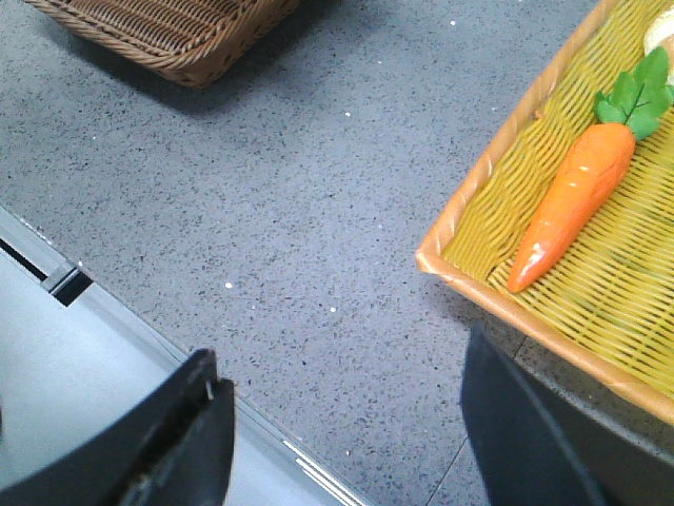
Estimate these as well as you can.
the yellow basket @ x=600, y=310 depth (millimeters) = 322
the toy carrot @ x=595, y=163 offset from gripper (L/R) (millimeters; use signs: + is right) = 164
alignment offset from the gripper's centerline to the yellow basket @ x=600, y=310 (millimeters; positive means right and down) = 160, 82
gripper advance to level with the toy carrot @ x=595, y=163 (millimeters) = 236
